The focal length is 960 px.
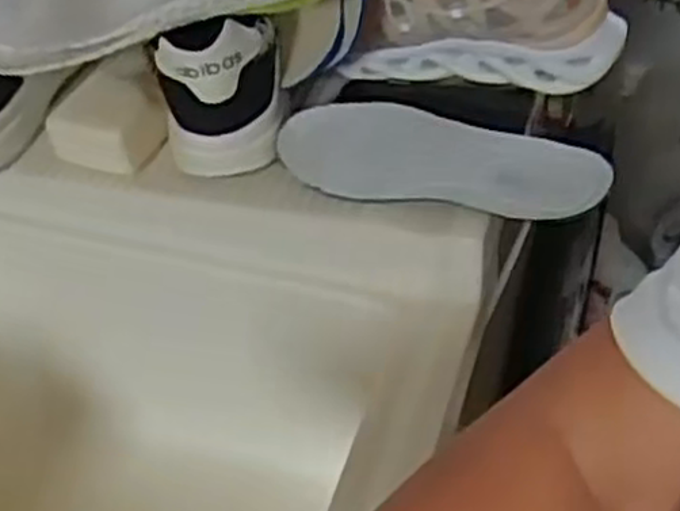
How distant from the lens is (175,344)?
75.9 cm

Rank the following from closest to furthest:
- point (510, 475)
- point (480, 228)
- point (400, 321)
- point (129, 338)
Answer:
point (510, 475)
point (480, 228)
point (400, 321)
point (129, 338)

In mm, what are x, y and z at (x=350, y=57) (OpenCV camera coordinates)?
(8, -152, 743)

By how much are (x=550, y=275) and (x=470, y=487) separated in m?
1.346

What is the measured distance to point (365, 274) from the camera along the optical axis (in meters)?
0.674

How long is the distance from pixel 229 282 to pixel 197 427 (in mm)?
149

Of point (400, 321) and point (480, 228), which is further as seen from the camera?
point (400, 321)

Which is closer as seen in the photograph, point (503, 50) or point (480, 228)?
point (480, 228)

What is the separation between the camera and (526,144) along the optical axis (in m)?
0.646

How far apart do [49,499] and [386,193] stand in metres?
0.378

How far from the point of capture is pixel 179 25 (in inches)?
25.03

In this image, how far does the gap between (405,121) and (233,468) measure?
13.12 inches

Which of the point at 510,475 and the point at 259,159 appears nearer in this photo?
the point at 510,475

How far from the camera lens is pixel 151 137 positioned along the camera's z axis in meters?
0.739

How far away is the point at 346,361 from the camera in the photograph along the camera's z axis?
72.4 centimetres

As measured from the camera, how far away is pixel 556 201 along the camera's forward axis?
615 millimetres

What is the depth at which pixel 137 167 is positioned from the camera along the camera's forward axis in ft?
2.429

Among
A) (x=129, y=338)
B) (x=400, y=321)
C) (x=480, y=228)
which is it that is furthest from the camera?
(x=129, y=338)

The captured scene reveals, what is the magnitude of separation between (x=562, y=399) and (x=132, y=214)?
0.461m

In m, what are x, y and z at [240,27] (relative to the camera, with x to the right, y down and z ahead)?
(-0.067, -0.154, 0.659)

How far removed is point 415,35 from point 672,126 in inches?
39.08

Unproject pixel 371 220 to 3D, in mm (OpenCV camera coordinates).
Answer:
(22, -24, 653)

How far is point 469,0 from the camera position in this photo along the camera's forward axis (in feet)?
2.239
